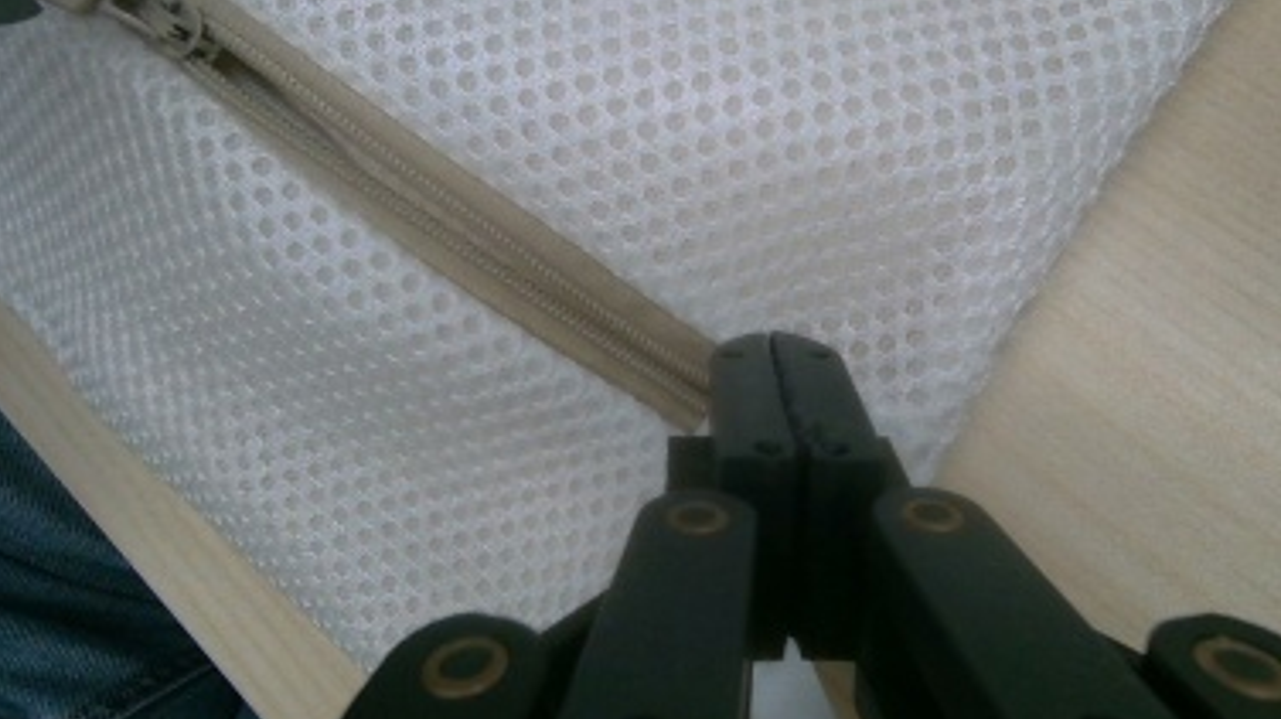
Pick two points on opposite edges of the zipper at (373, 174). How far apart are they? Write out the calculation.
True span ~ 1.5 cm
Edges: (355, 202), (407, 126)
Span in pixels = sqrt((407 - 355)**2 + (202 - 126)**2) = 92 px
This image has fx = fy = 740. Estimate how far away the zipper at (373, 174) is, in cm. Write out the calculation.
Distance from the camera = focal length * true span / span in pixels = 740 * 1.5 / 92 = 12.1 cm
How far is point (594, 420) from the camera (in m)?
0.108
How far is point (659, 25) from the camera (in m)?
0.122
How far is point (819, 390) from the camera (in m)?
0.084
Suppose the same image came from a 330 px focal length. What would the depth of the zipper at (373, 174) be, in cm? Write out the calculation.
Distance from the camera = focal length * true span / span in pixels = 330 * 1.5 / 92 = 5.4 cm
